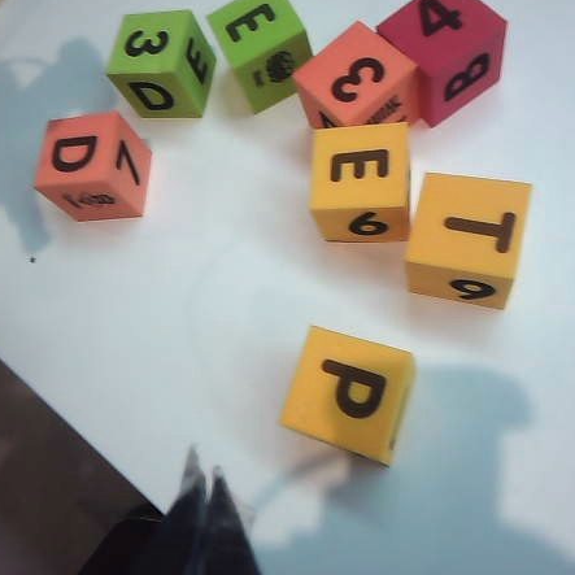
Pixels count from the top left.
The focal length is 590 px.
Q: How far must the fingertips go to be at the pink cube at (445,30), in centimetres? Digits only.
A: 30.8
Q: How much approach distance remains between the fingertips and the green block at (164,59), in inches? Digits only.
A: 13.0
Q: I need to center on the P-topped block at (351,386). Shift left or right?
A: right
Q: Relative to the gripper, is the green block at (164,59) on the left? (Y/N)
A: Y
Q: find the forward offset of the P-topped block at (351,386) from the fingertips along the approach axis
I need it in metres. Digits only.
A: 0.142
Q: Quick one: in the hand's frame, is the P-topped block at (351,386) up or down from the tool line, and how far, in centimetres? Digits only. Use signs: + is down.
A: 11.1
